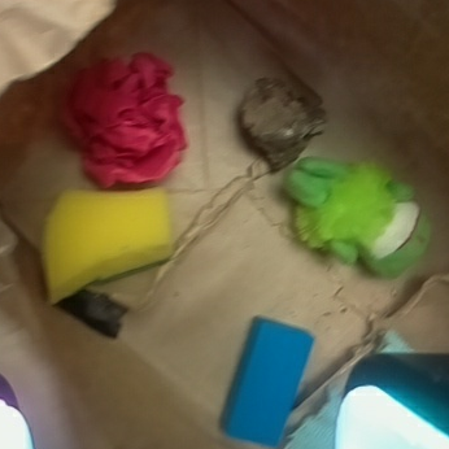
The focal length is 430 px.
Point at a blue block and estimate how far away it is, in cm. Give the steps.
Location: (267, 379)
Opposite edges: (247, 440), (285, 325)
Span in the image = √((285 − 247)² + (440 − 325)²) = 121 px
Real span ≈ 6.1 cm
Distance from the camera = focal length × real span / span in the image = 430 × 6.1 / 121 = 21.7 cm
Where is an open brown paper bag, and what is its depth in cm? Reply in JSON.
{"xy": [423, 46], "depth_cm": 16.1}
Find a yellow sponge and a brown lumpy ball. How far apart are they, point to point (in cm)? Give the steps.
Yellow sponge: at (107, 238), depth ≈ 18.1 cm
Brown lumpy ball: at (282, 120), depth ≈ 18.3 cm
Gap across the image ≈ 9.0 cm
Depth gap = 18.3 − 18.1 = 0.2 cm
Distance = √(gap across the image² + depth gap²) = √(9.0² + 0.2²) = 9.0 cm
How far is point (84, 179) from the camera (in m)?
0.210
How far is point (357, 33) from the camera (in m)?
0.179
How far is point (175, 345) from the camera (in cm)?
21.6
